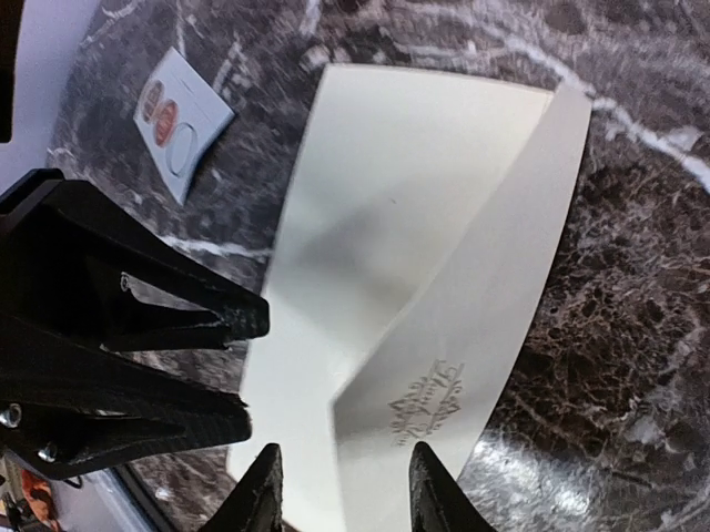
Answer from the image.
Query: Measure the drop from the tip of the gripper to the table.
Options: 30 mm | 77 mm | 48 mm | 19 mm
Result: 48 mm
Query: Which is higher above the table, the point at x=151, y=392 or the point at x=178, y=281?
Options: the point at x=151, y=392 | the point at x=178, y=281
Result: the point at x=151, y=392
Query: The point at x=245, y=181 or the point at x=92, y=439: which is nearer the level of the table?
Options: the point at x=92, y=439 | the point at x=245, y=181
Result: the point at x=245, y=181
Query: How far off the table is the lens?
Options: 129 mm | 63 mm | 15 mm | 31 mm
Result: 129 mm
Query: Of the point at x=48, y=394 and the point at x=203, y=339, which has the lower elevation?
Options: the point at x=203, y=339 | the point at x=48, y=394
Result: the point at x=203, y=339
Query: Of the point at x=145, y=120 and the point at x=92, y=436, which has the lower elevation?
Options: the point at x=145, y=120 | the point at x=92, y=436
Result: the point at x=145, y=120
